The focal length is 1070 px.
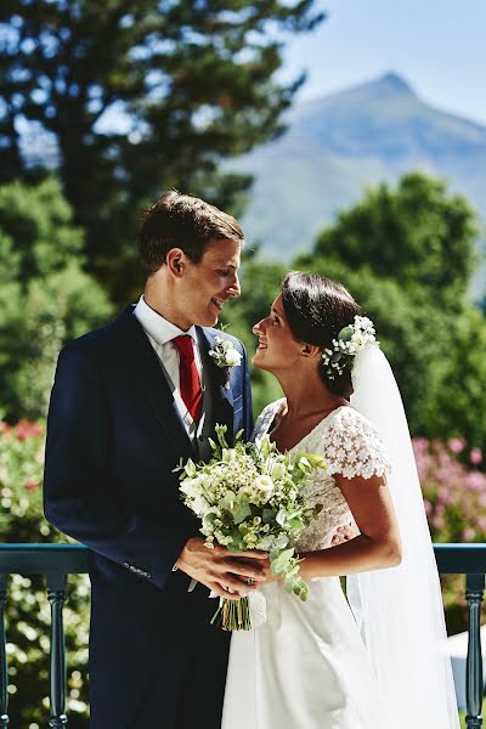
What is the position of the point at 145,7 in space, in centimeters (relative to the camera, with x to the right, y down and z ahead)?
(-173, -630, 1889)

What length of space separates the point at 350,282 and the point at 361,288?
62 cm

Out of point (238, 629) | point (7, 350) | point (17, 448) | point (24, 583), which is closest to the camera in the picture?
point (238, 629)

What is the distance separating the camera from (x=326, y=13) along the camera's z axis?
20375 millimetres

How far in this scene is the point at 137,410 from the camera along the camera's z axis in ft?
8.31

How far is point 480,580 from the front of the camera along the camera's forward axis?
2.86 meters

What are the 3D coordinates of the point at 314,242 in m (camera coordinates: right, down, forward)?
(2.41, -4.13, 36.19)

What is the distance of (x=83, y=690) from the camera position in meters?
4.62

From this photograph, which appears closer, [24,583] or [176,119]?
[24,583]

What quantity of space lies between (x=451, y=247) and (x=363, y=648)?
1393 inches

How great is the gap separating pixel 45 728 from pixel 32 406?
41.6 feet

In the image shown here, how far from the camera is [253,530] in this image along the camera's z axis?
88.9 inches

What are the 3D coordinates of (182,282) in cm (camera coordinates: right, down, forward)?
(-15, -20, 262)

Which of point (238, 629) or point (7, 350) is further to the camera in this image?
point (7, 350)

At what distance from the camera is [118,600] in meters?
2.54

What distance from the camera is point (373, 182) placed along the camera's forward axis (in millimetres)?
37906

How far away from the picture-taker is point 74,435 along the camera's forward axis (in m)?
2.46

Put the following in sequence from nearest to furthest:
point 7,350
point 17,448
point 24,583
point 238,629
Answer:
1. point 238,629
2. point 24,583
3. point 17,448
4. point 7,350

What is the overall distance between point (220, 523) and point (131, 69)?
18449 millimetres

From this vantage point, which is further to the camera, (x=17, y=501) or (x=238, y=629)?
(x=17, y=501)

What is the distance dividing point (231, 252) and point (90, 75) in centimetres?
1815

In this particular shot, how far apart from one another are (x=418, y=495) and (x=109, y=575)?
80 centimetres

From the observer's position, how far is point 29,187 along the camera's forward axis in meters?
19.1
